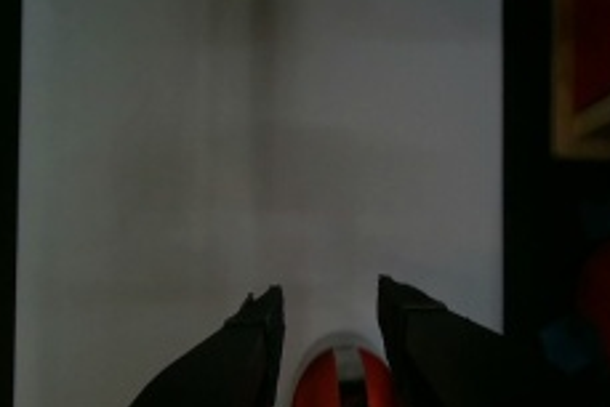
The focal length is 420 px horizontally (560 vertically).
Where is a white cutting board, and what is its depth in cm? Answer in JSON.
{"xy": [235, 152], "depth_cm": 23.8}
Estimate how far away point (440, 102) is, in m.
0.246
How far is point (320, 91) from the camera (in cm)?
24.6
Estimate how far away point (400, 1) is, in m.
0.253
